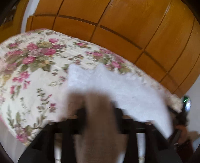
Question: What depth would a depth sensor at the camera report for pixel x=133, y=73?
A) 23 in
B) 39 in
C) 14 in
Answer: C

Question: What depth would a depth sensor at the camera report for pixel x=53, y=63?
A) 7 in
B) 12 in
C) 21 in
D) 35 in
Answer: A

Question: What depth would a depth sensor at the camera report for pixel x=89, y=41?
A) 7 in
B) 20 in
C) 12 in
D) 35 in
Answer: B

Question: What depth would a depth sensor at the camera report for pixel x=110, y=68?
A) 12 in
B) 33 in
C) 56 in
D) 20 in
Answer: A

Question: What depth would a depth sensor at the camera report for pixel x=50, y=101?
A) 9 in
B) 4 in
C) 6 in
Answer: B

Question: What depth would a depth sensor at the camera report for pixel x=79, y=65?
A) 5 in
B) 6 in
C) 9 in
Answer: C

